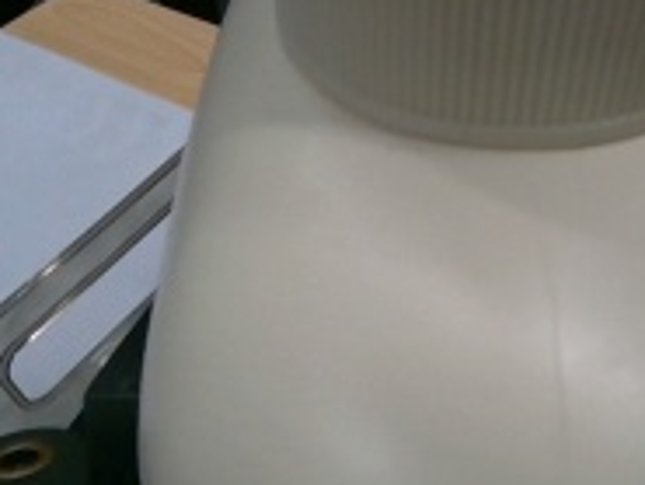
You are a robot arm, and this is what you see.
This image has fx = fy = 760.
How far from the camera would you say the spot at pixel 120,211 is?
Around 243 mm.
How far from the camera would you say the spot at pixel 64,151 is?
Around 386 mm.
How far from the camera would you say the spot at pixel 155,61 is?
Around 457 mm.
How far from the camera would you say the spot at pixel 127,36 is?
Around 479 mm.
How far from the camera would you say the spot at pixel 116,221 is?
Around 240 mm.
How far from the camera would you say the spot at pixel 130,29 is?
Around 483 mm.
